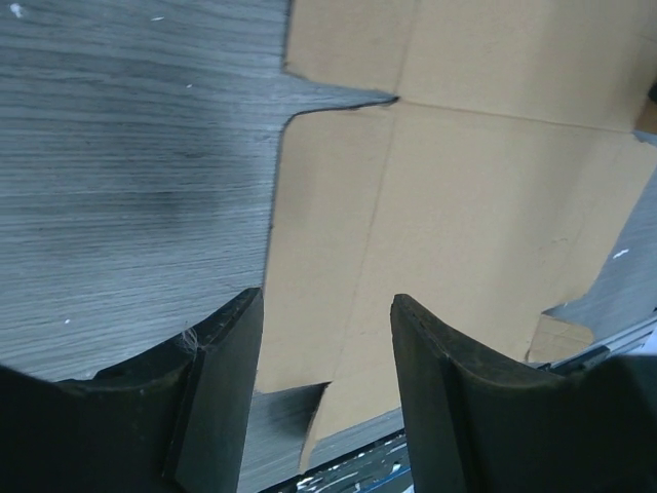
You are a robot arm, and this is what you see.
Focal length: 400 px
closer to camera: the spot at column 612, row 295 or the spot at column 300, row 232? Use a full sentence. Checking the spot at column 612, row 295 against the spot at column 300, row 232, the one with less depth is the spot at column 300, row 232.
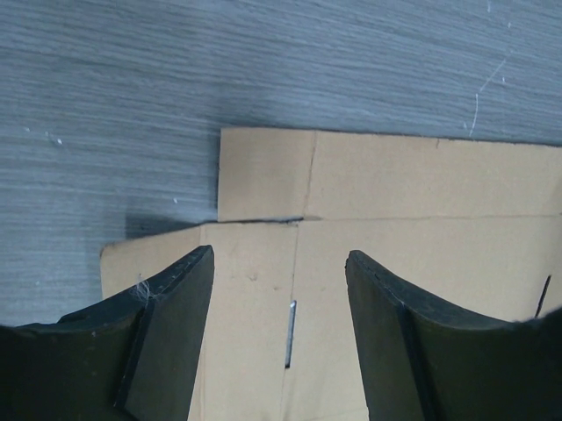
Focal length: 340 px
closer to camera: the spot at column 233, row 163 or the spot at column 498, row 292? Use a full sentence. Checking the spot at column 233, row 163 against the spot at column 498, row 292, the one with less depth is the spot at column 233, row 163.
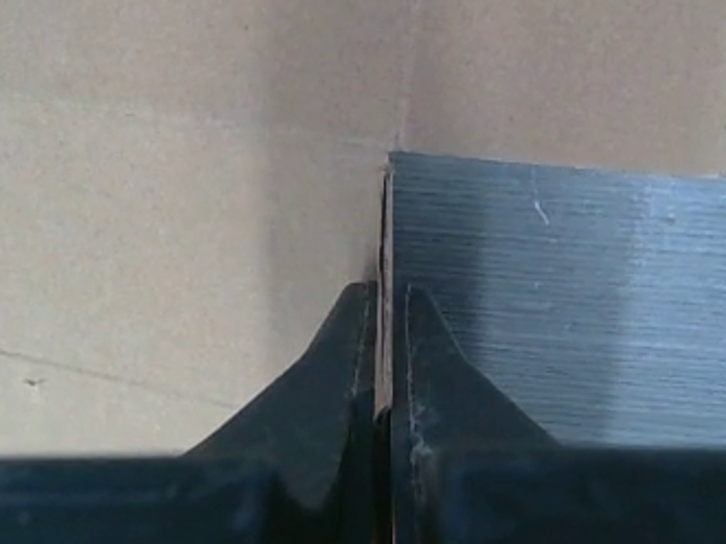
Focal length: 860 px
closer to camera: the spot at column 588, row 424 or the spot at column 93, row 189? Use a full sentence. Checking the spot at column 588, row 424 against the spot at column 93, row 189, the one with less depth is the spot at column 93, row 189.
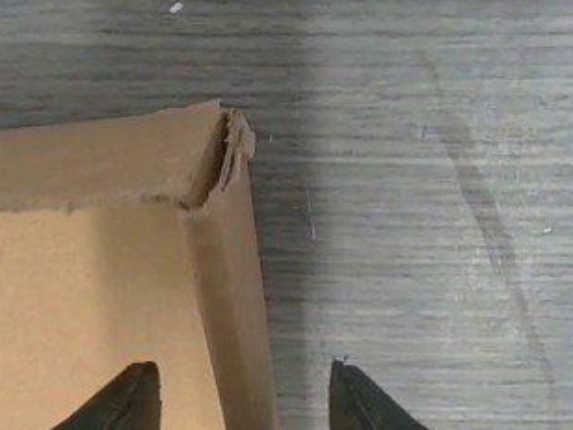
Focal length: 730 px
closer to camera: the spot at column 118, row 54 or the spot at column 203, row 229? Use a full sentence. Checking the spot at column 118, row 54 against the spot at column 203, row 229, the one with less depth is the spot at column 203, row 229.
